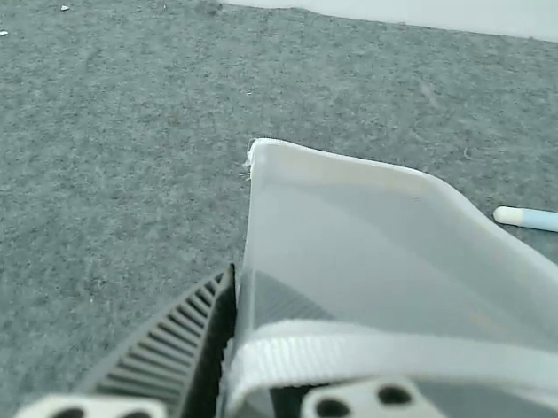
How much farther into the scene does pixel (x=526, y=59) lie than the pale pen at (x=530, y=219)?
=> 0.107m.
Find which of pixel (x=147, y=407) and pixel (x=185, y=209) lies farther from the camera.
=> Pixel (x=185, y=209).
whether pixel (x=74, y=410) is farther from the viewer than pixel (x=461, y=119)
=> No.
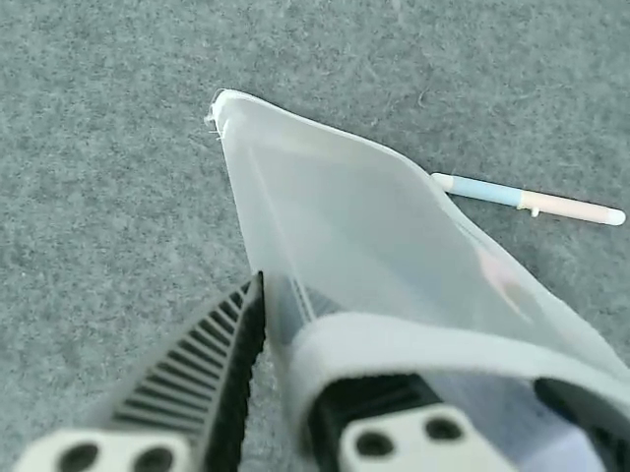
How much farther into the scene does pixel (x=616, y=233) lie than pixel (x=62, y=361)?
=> 0.048m.
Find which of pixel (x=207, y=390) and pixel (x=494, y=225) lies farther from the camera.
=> Pixel (x=494, y=225).
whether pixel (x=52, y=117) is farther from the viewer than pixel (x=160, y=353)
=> Yes.
